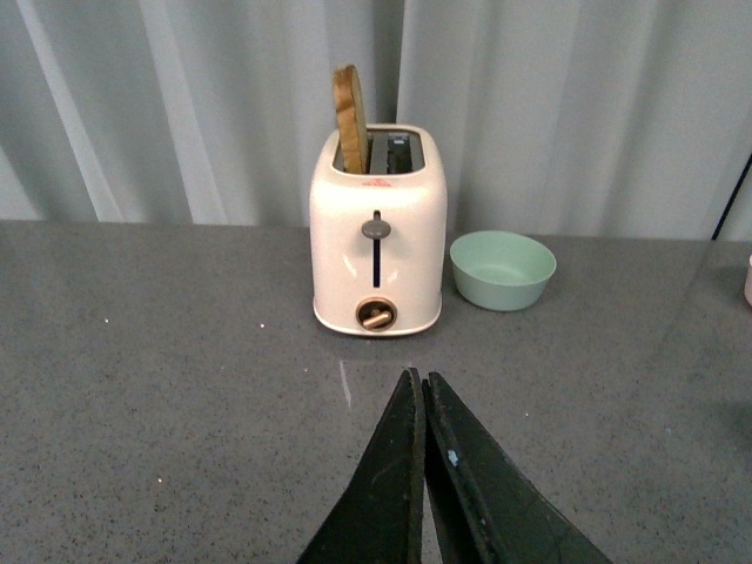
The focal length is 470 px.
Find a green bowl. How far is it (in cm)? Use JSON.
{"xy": [502, 272], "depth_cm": 59.5}
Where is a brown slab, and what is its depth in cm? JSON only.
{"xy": [350, 109], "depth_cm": 42.9}
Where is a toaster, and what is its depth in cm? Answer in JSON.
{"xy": [377, 247], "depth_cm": 41.0}
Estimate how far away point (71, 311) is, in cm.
52.4
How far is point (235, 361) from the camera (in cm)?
45.7
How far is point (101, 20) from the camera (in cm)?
55.9
